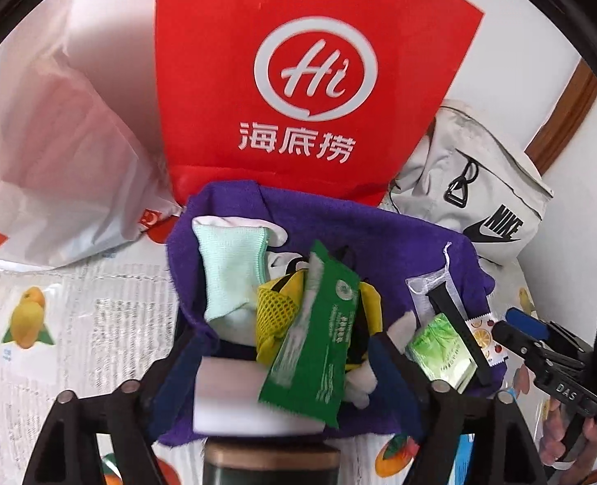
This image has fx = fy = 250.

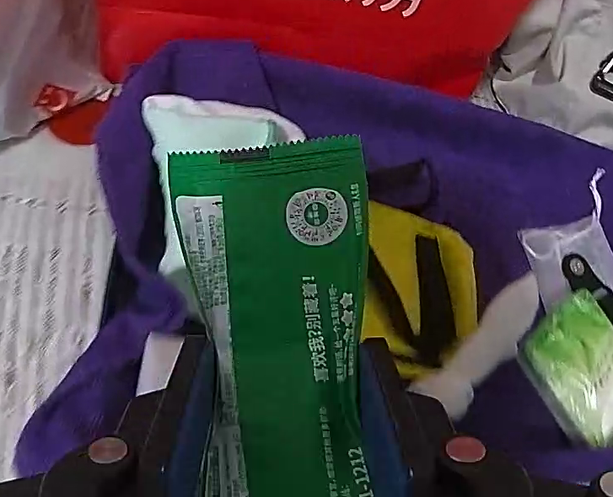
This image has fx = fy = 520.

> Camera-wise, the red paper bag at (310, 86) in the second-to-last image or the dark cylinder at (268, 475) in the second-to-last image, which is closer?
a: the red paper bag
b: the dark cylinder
b: the dark cylinder
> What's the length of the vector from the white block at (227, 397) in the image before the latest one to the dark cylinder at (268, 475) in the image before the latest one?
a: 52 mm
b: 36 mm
a: 52 mm
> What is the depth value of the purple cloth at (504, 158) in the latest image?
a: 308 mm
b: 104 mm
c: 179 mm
a: 308 mm
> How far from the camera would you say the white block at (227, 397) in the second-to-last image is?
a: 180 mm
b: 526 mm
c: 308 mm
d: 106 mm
d: 106 mm
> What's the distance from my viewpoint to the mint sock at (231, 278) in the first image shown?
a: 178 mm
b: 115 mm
a: 178 mm
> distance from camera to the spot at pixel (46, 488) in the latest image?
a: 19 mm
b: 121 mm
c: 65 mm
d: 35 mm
c: 65 mm
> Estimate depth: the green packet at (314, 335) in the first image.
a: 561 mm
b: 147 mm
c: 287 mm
b: 147 mm
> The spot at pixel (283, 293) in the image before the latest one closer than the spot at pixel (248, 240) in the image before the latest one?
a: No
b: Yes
b: Yes
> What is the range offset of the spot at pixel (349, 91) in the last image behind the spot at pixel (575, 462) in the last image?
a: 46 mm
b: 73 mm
b: 73 mm
